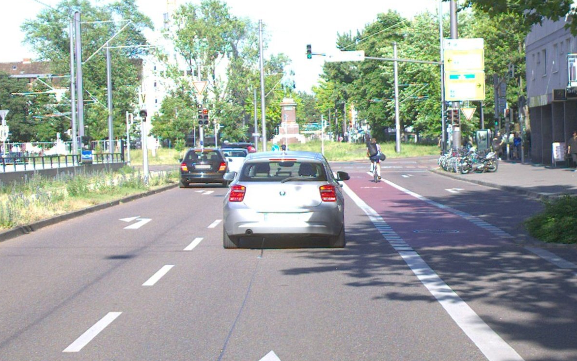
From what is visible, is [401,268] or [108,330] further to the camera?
[401,268]

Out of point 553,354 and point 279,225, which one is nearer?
point 553,354

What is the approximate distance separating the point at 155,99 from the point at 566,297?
129 feet

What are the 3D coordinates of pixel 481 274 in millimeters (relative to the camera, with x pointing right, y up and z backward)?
(2269, -1095, -19477)

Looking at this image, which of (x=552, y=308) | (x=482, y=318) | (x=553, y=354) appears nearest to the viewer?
(x=553, y=354)

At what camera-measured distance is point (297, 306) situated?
15366 millimetres

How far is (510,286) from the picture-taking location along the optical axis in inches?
707

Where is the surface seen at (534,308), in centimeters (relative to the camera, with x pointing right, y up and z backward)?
(230, -119, -1549)

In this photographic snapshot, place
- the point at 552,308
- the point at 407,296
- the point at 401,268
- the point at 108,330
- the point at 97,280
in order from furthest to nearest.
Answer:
the point at 401,268 → the point at 97,280 → the point at 407,296 → the point at 552,308 → the point at 108,330

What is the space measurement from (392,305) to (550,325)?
2.08m

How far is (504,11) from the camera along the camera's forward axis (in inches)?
1114

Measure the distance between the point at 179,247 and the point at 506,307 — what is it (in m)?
8.98

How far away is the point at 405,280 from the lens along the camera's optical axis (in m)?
18.6

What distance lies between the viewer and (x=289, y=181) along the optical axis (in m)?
23.0

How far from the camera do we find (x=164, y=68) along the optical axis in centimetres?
5504

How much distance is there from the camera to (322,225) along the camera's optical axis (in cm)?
2293

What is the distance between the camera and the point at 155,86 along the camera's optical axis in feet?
180

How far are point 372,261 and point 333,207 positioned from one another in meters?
1.84

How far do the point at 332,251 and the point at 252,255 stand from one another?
1622mm

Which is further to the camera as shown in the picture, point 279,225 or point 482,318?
point 279,225

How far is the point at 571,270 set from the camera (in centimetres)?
2006

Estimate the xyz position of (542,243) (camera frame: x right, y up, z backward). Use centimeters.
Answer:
(379, -93, -2474)

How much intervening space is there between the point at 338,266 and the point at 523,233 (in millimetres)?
7649
